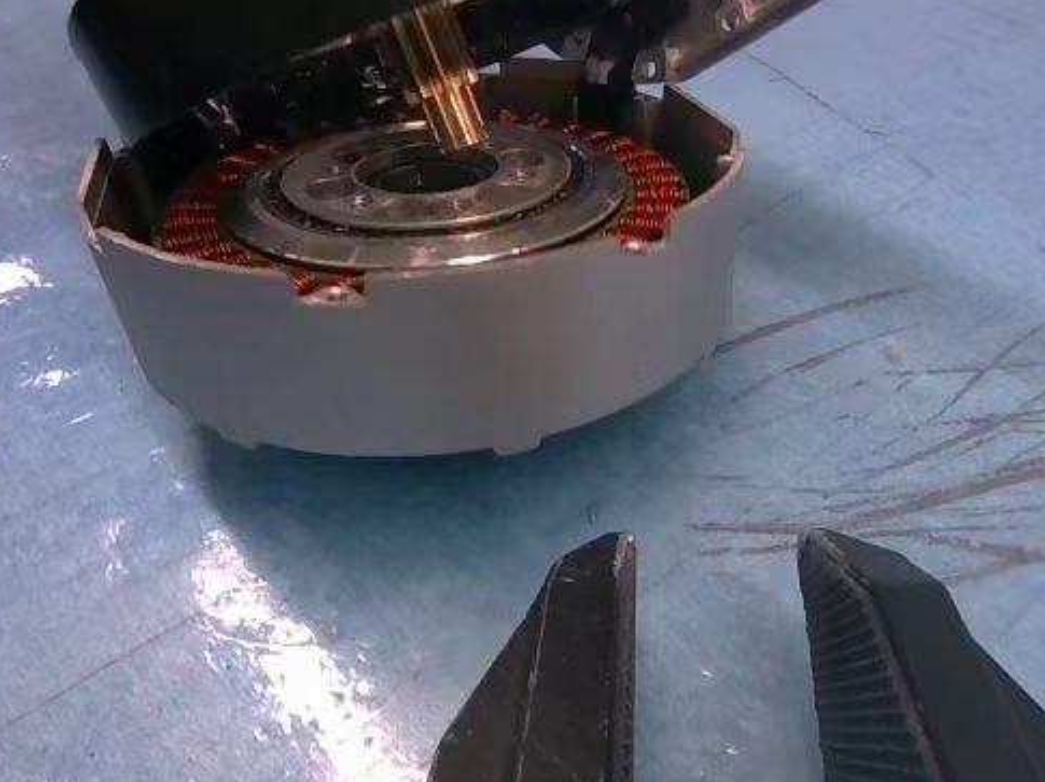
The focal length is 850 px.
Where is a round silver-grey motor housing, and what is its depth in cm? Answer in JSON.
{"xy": [498, 350], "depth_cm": 10.0}
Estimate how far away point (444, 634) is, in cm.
11.4
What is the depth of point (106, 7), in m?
0.098
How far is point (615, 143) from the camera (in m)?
0.134
